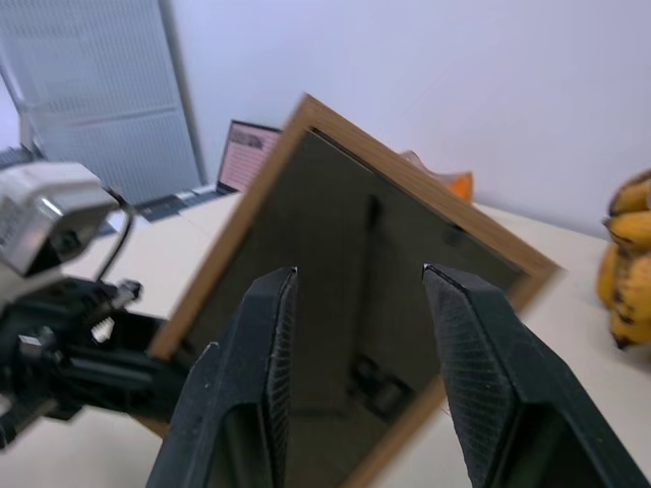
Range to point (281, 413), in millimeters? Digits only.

66

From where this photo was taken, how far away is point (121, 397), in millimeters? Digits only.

172

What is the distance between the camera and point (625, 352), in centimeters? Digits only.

35

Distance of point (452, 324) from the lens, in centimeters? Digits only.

8

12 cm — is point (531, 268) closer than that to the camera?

no

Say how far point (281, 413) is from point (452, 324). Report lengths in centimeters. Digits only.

4

